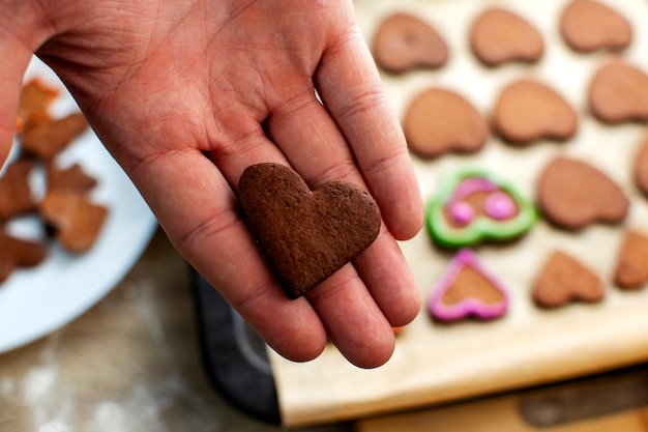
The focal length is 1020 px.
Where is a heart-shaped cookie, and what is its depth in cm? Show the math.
Location: (305, 224)
Edge pixels: (238, 193), (362, 250)
Size in the image = sqrt((362 - 238)**2 + (250 - 193)**2) = 136 px
Actual size ~ 4.7 cm
Depth = focal length * actual size / size in the image = 1020 * 4.7 / 136 = 35.2 cm
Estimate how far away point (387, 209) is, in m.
0.361
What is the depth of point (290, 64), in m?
0.372
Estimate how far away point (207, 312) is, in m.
0.435
